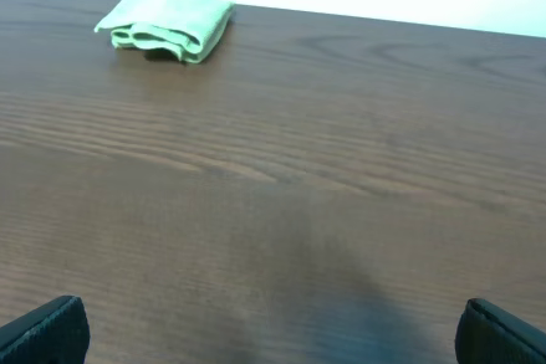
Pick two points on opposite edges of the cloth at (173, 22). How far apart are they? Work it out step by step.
Real span ≈ 12.9 cm
Opposite edges: (112, 10), (222, 33)
Span in pixels = √((222 - 112)² + (33 - 10)²) = 112 px
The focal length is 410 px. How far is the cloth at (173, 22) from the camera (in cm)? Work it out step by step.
Distance from the camera = focal length · real span / span in pixels = 410 · 12.9 / 112 = 47.2 cm
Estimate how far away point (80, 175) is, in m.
0.319
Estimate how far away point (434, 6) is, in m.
0.562
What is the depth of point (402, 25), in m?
0.557
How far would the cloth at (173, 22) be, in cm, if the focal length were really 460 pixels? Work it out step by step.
Distance from the camera = focal length · real span / span in pixels = 460 · 12.9 / 112 = 53.0 cm
